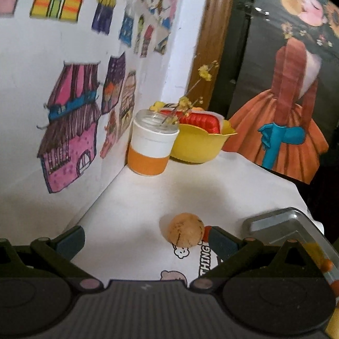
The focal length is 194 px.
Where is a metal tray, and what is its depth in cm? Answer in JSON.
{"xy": [282, 224], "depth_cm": 30.5}
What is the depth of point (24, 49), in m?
0.073
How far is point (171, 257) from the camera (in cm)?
22.2
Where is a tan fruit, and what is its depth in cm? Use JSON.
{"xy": [186, 232], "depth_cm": 22.2}
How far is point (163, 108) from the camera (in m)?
0.460
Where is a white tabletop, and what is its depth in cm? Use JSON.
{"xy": [197, 182], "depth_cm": 38.2}
